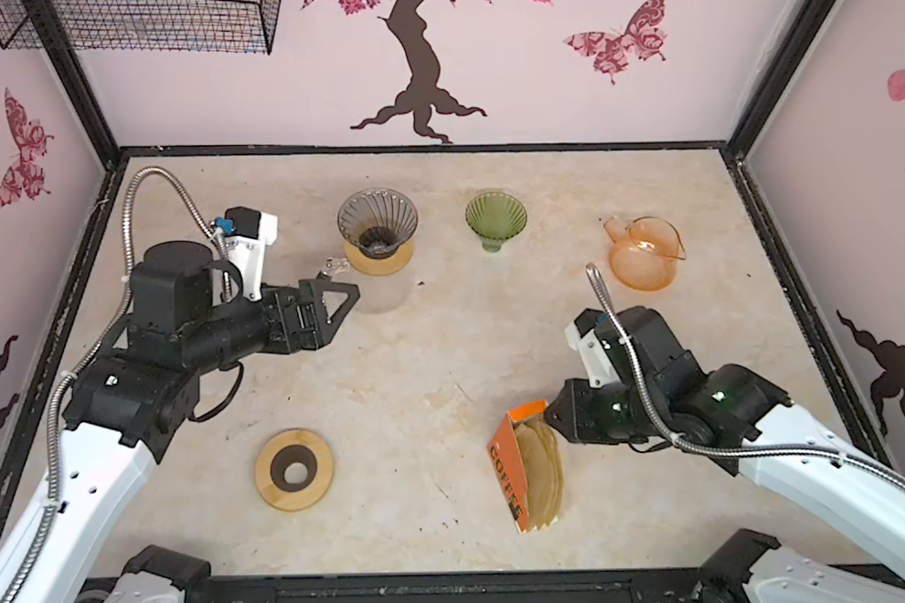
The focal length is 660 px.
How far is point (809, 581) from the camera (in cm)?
60.0
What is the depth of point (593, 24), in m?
1.095
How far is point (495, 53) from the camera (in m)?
1.138
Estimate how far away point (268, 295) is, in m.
0.633
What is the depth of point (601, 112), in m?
1.236
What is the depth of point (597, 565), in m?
0.794
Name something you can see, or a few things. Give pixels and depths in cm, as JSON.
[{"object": "green glass dripper", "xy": [495, 216], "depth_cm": 107.5}]
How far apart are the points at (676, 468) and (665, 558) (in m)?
0.117
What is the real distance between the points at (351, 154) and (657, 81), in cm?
56.6
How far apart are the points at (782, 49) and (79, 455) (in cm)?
116.2
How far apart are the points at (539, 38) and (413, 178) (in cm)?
32.2
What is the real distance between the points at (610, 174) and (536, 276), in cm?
28.0
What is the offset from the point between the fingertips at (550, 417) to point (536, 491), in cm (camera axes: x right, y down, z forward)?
-1.9, 8.9, -0.3
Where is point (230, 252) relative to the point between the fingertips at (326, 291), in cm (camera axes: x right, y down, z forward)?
-8.4, -4.9, -8.6
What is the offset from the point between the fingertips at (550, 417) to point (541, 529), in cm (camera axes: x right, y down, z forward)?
-0.9, 14.2, 1.1
